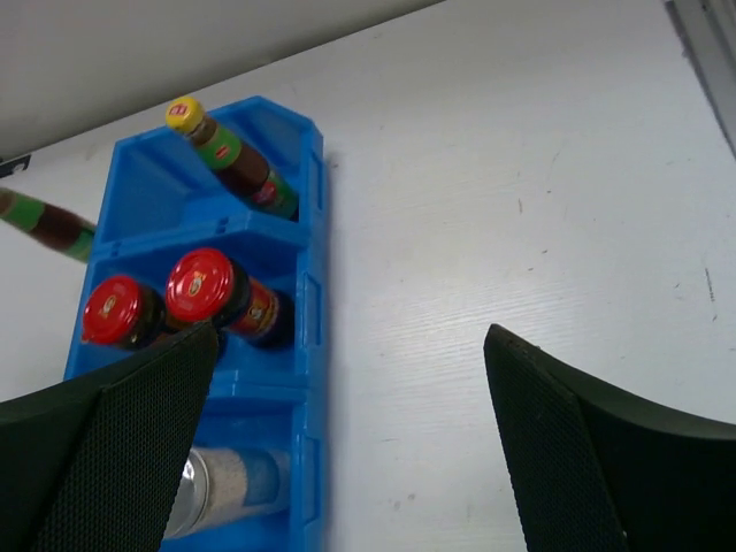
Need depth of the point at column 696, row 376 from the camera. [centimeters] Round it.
35 centimeters
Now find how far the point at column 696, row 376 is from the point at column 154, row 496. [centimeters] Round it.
40 centimeters
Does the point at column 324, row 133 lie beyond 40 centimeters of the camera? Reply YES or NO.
YES
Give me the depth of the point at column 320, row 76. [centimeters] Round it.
62 centimeters
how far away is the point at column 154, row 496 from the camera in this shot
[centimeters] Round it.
11 centimeters
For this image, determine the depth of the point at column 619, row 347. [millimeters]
380 millimeters
